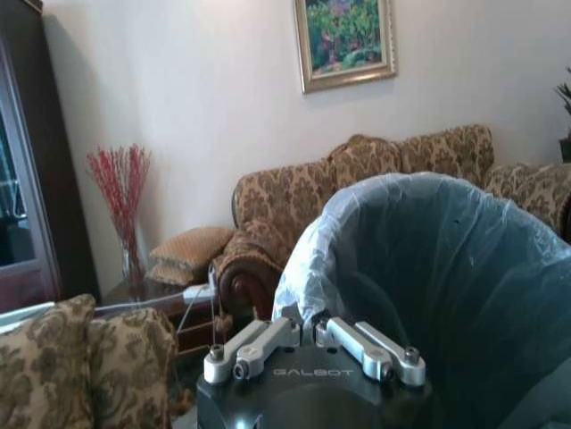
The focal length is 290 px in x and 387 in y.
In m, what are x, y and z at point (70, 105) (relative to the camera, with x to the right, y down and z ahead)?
(-1.662, -0.631, 2.181)

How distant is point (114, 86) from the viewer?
2.210m

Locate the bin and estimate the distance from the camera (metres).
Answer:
[446,269], 0.274 metres

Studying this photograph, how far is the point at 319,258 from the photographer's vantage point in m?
0.229

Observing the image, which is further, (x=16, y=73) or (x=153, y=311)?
(x=16, y=73)

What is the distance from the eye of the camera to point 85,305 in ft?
3.020

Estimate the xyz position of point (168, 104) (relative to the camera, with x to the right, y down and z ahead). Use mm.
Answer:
(-957, -665, 2269)

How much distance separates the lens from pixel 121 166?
7.142 feet

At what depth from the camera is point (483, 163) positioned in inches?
89.41

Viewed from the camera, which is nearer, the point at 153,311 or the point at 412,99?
the point at 153,311

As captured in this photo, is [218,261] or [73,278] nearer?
[218,261]

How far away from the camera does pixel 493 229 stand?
0.869 ft

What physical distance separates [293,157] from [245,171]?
408 millimetres

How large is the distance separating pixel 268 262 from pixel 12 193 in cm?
169.3

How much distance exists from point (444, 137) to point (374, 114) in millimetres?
572

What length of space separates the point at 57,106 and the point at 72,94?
0.131 meters

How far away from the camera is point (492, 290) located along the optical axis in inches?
10.09

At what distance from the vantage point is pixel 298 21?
2322mm
